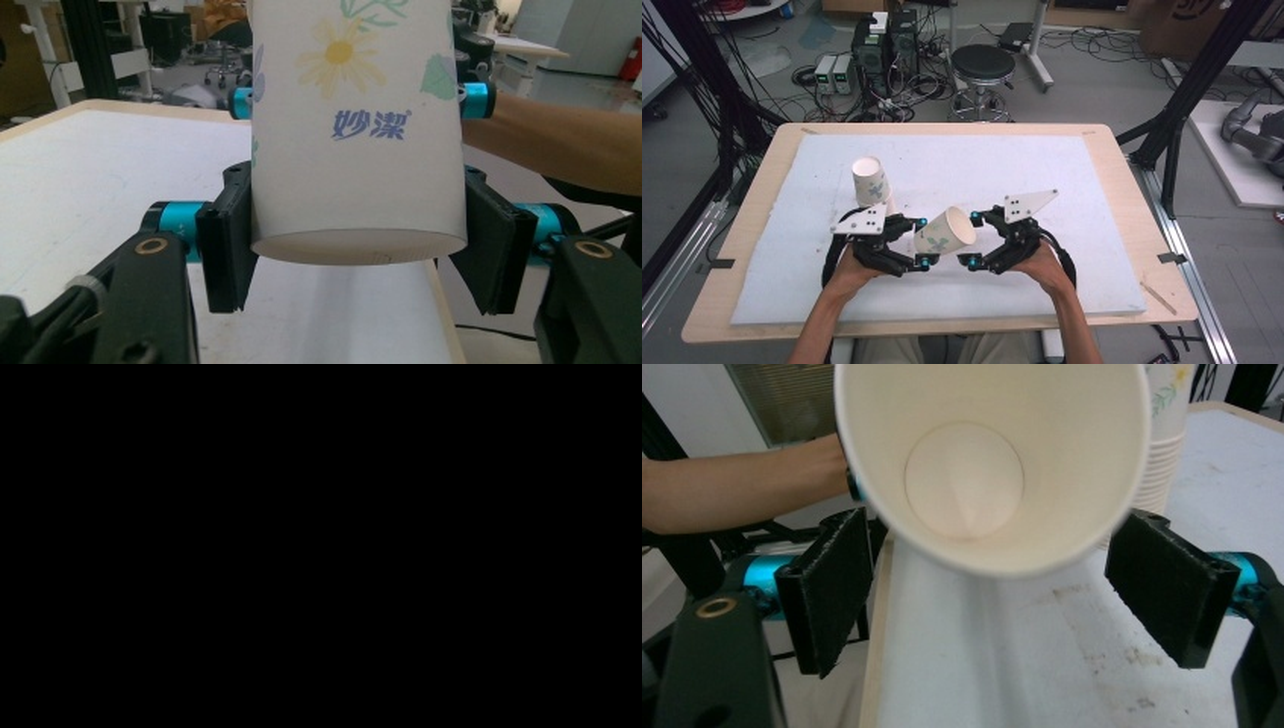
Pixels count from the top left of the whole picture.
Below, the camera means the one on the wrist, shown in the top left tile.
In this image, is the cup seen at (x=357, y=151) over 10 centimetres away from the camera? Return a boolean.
False
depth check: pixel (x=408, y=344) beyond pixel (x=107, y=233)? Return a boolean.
False
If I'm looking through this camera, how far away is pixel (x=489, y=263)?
7.0 centimetres.
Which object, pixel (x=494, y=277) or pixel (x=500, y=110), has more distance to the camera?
Pixel (x=500, y=110).
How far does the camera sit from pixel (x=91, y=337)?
6.0 centimetres.
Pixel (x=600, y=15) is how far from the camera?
438.0 centimetres.
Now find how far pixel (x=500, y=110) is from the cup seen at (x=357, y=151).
27.5 centimetres.
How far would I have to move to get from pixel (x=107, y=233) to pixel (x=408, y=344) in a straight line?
25.7 centimetres.
